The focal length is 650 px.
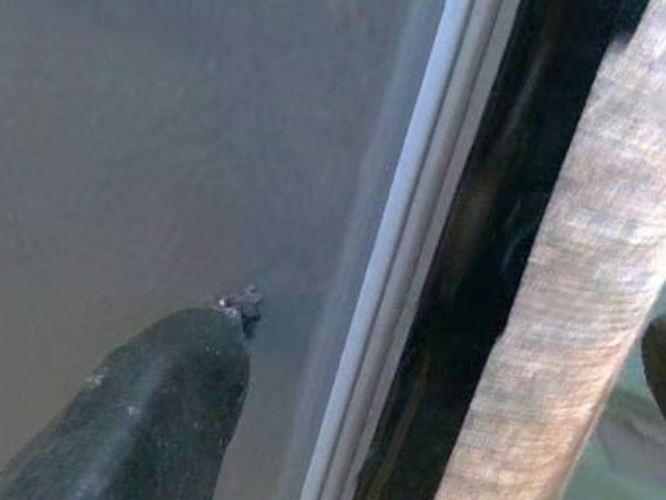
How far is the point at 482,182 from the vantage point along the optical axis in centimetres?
9.0

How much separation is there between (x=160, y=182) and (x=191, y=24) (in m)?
0.026

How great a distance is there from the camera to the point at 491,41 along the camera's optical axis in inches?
3.37

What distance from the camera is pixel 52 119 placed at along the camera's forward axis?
112 mm

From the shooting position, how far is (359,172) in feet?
0.332

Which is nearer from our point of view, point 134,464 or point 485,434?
point 134,464

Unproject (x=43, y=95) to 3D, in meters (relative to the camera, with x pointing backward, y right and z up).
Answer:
(-0.111, -0.047, 0.025)

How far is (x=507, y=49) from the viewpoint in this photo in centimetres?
8.4

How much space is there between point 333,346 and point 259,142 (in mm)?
37

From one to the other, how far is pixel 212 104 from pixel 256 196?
16mm

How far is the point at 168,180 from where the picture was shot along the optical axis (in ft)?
0.355

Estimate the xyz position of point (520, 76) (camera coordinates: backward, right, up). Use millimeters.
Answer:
(-84, 25, 23)

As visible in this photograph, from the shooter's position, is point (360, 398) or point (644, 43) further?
point (360, 398)

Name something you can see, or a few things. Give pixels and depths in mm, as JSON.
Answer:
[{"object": "grey wall", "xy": [127, 97], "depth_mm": 106}]

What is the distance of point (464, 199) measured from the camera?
0.302ft

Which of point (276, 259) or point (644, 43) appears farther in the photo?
point (276, 259)

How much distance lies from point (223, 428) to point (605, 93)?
0.069m

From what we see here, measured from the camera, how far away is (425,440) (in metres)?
0.104
